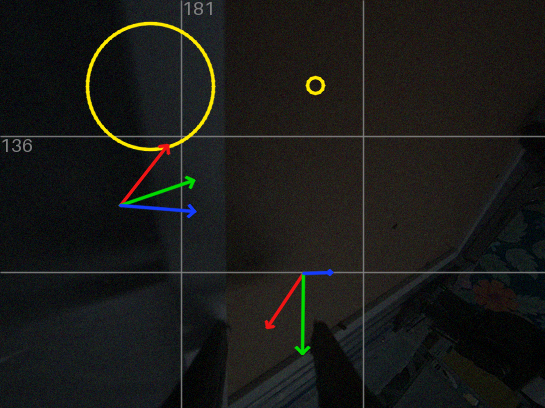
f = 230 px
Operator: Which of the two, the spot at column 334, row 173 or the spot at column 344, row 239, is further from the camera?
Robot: The spot at column 344, row 239.
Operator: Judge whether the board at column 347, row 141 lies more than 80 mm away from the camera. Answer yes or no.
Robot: Yes.
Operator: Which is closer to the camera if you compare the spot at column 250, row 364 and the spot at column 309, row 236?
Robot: Closer: the spot at column 309, row 236
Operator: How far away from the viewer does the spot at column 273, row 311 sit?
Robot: The spot at column 273, row 311 sits about 153 mm away.
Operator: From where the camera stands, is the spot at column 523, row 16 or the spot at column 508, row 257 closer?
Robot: That's the spot at column 523, row 16.
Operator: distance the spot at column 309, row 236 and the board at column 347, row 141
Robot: ~50 mm
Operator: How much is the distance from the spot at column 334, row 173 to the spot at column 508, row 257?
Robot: Roughly 737 mm in a straight line.
